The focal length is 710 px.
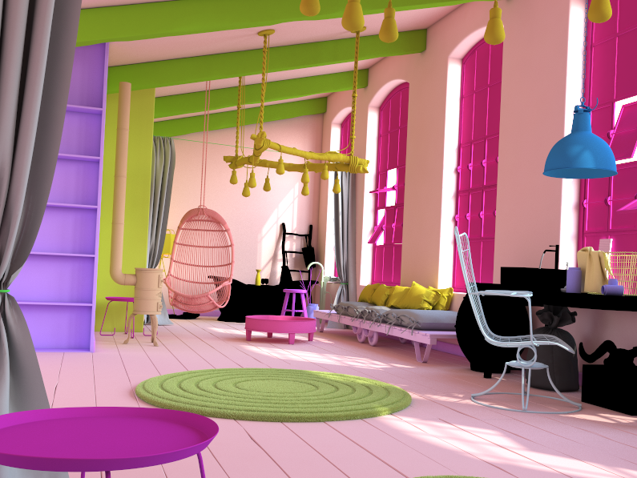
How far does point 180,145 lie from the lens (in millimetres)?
12541

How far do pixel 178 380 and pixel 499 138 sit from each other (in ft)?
14.4

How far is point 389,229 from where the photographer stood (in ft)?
35.0

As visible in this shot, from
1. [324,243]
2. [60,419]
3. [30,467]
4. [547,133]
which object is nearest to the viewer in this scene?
[30,467]

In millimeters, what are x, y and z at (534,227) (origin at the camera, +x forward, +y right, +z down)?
(6829, 2086, -107)

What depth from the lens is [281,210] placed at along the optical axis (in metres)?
13.1

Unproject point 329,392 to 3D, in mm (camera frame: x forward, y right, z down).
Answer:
(4824, 77, 1052)

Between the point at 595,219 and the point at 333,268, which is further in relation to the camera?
the point at 333,268

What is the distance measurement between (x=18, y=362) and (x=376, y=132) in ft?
30.6

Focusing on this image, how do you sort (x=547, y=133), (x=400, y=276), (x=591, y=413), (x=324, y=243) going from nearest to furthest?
1. (x=591, y=413)
2. (x=547, y=133)
3. (x=400, y=276)
4. (x=324, y=243)

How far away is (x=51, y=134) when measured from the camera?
8.21ft

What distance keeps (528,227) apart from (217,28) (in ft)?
11.5

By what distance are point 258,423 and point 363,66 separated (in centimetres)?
807

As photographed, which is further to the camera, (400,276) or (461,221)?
(400,276)

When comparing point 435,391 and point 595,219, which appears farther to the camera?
point 595,219

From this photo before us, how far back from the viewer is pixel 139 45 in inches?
296

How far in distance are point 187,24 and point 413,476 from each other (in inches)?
186

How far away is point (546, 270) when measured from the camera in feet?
18.5

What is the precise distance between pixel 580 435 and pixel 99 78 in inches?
217

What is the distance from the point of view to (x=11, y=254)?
2.42m

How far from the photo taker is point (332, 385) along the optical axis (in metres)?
5.16

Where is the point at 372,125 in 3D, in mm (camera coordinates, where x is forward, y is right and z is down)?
(11248, 860, -1790)

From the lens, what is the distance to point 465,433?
156 inches
